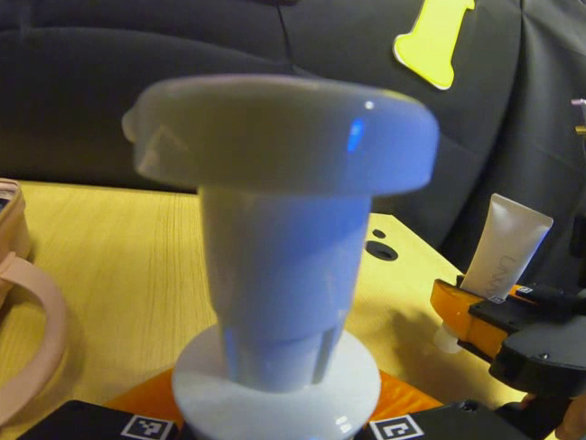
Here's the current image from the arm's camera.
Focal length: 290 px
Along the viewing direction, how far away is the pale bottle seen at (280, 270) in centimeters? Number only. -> 5.3
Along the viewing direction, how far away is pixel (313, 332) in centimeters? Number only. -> 6.4
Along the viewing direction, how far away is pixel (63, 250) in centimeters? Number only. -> 23.4
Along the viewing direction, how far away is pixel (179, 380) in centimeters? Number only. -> 7.6
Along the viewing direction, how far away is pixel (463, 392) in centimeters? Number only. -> 19.7
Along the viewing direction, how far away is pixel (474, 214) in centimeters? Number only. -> 65.2
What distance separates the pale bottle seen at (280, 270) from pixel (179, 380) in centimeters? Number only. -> 6.3
